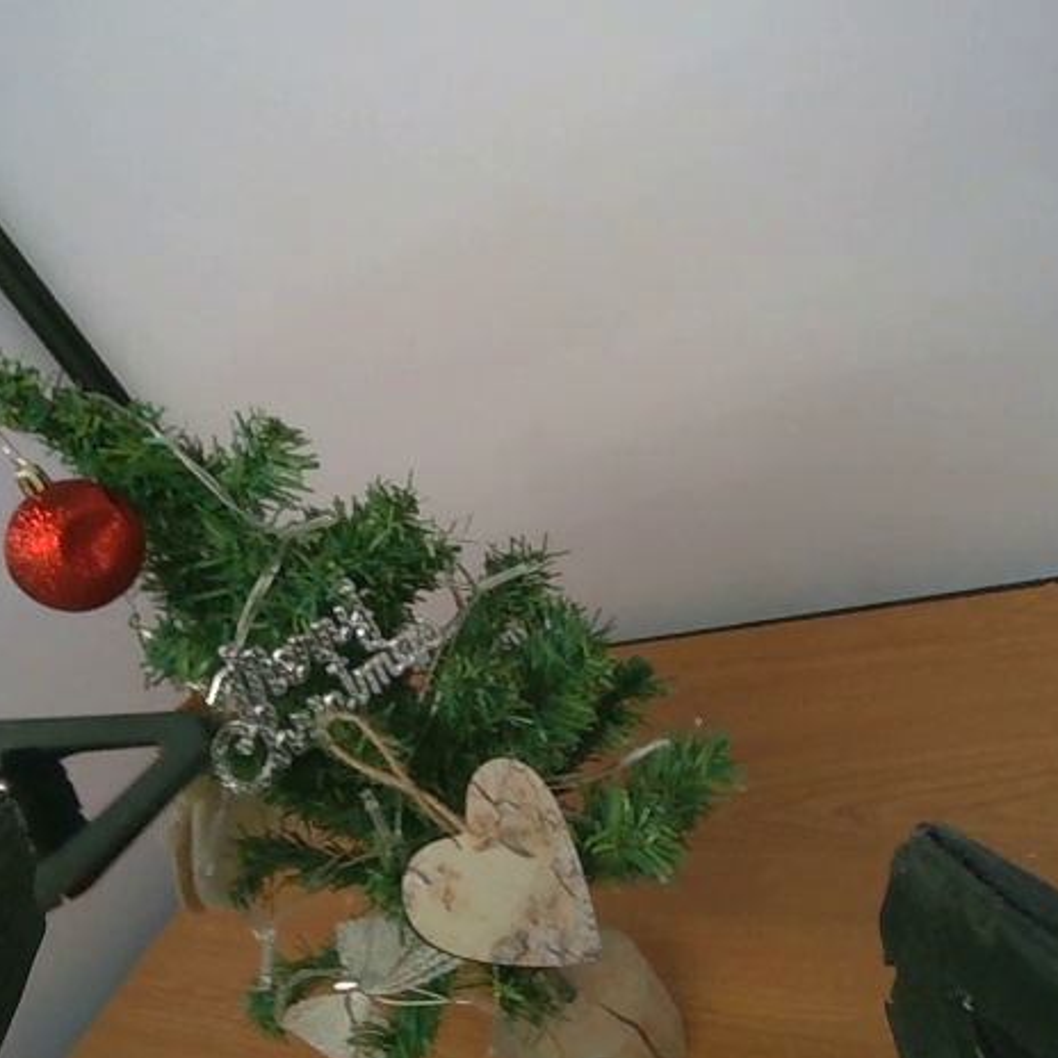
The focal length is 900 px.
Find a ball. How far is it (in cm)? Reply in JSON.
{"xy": [74, 536], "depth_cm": 31.1}
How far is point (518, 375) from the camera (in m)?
0.73
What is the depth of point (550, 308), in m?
0.68
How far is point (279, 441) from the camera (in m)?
0.34
